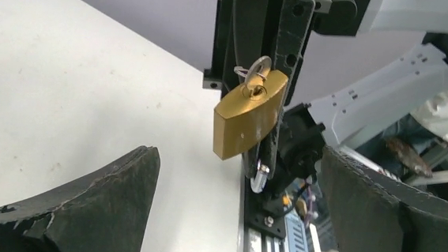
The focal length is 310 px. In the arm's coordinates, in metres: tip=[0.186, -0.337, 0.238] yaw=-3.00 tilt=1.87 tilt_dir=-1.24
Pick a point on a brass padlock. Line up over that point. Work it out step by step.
Brass padlock: pixel (246, 115)
Spot straight below the gripper: below the image
Error right in the image ≈ -0.003 m
Error up in the image ≈ 0.017 m
Image right, in the arm's axes = (cos(yaw), sin(yaw)) = (cos(-3.00), sin(-3.00)) = (-0.990, -0.141)
Image up, in the arm's axes = (-sin(yaw), cos(yaw)) = (0.141, -0.990)
Move = error right × image right + error up × image up = -0.003 × (-0.990, -0.141) + 0.017 × (0.141, -0.990) = (0.005, -0.016) m
Target = tip + move = (0.186, -0.337) + (0.005, -0.016) = (0.191, -0.353) m
Length of the move = √(0.005² + (-0.016)²) = 0.017 m
Lined up to begin with (within 0.02 m)? 0.017 < 0.02, so yes
